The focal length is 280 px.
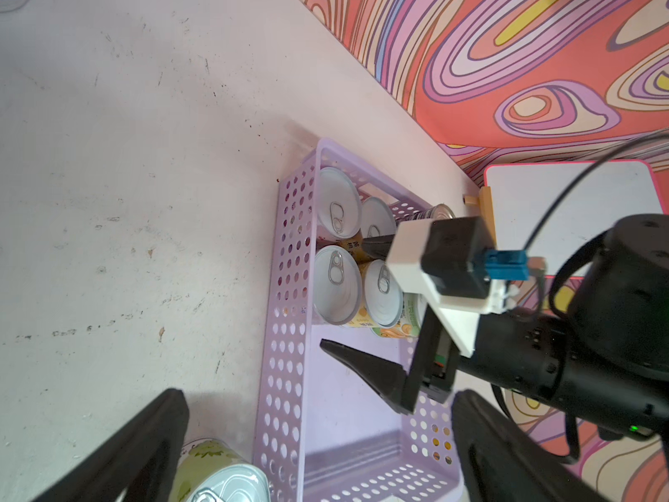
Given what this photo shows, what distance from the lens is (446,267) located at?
15.3 cm

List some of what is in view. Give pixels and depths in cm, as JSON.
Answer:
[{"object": "can", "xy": [337, 284], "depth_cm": 28.5}]

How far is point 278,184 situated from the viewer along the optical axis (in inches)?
12.96

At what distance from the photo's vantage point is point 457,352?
205 millimetres

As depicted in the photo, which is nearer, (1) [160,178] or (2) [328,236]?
(1) [160,178]

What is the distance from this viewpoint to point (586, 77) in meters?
0.574

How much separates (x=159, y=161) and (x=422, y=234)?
23.0 centimetres

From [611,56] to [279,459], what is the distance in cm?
79.4

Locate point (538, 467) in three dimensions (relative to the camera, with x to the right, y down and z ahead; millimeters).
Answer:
(45, 45, 66)

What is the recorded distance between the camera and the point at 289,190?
0.304 meters

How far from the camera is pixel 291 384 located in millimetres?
237

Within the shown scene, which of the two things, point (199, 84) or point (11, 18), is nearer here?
point (11, 18)

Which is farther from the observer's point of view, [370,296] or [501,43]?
[501,43]

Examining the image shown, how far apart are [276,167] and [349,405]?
11.23 inches

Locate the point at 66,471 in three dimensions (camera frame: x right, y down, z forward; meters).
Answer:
(-0.172, 0.132, 0.171)

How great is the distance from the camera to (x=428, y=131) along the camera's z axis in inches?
27.73

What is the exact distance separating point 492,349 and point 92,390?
0.284 meters

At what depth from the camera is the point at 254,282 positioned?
0.285m
